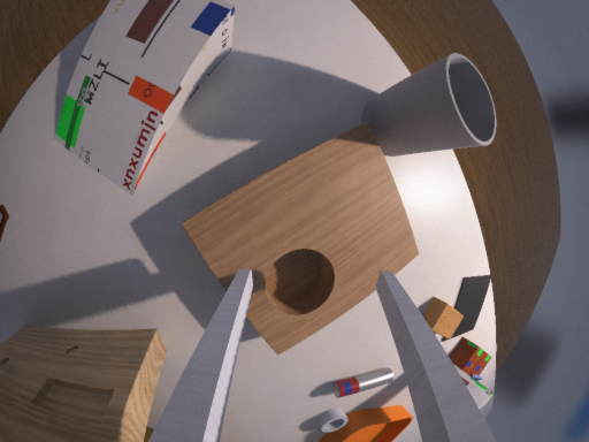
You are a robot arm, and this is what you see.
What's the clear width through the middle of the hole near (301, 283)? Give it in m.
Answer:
0.044 meters
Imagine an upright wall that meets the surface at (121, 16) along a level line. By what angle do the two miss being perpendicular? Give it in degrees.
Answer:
21 degrees
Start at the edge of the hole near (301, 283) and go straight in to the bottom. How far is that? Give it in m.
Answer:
0.022 meters
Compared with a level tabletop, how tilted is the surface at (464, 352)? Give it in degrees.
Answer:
89 degrees
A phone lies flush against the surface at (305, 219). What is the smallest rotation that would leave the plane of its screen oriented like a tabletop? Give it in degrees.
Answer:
0 degrees
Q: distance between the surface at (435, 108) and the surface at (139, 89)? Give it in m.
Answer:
0.163 meters
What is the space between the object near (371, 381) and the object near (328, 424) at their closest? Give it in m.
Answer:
0.037 meters
